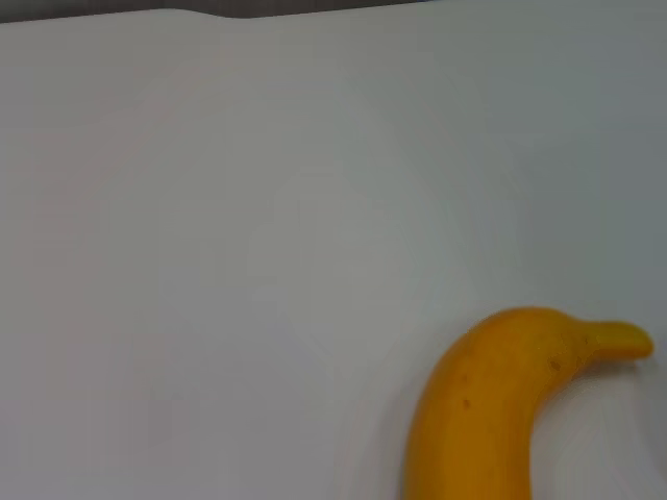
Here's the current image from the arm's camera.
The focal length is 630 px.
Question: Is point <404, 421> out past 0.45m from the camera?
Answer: No

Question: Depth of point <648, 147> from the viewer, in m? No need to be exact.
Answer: Approximately 0.34m

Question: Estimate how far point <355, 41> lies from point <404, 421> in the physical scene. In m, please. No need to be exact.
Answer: Approximately 0.24m

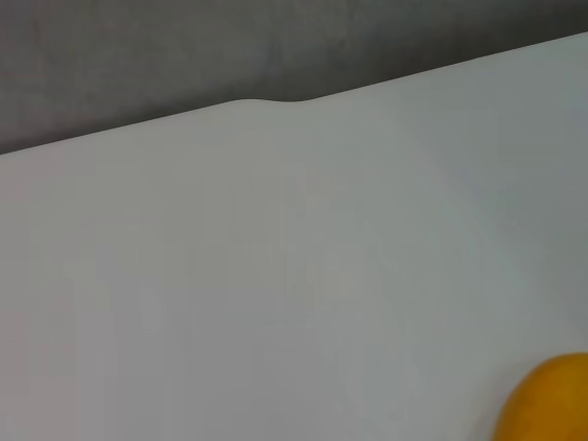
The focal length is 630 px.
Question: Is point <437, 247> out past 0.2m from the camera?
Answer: Yes

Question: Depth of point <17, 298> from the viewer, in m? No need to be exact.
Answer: Approximately 0.39m

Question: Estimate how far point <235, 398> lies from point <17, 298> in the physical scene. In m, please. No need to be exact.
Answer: Approximately 0.15m

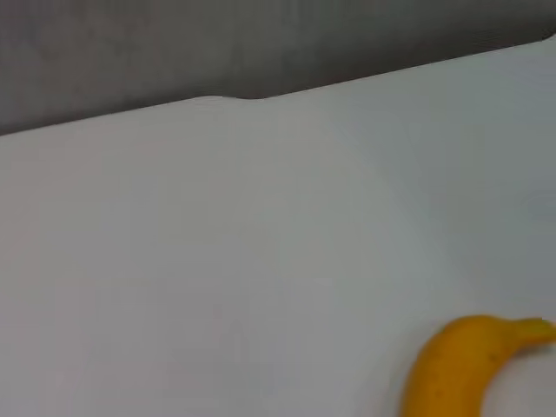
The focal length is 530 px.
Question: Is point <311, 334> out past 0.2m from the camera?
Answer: Yes

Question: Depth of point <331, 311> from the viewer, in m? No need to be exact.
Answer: Approximately 0.34m

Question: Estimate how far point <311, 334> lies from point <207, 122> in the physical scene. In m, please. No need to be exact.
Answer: Approximately 0.21m

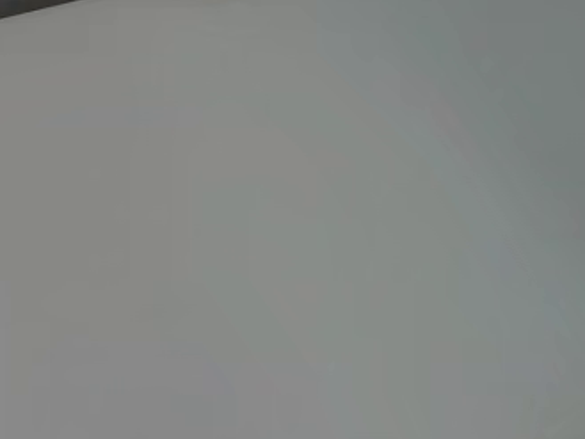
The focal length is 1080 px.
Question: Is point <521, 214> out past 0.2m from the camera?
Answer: Yes

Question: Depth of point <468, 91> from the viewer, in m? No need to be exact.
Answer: Approximately 0.44m

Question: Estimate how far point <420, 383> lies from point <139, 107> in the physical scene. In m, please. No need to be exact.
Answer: Approximately 0.17m

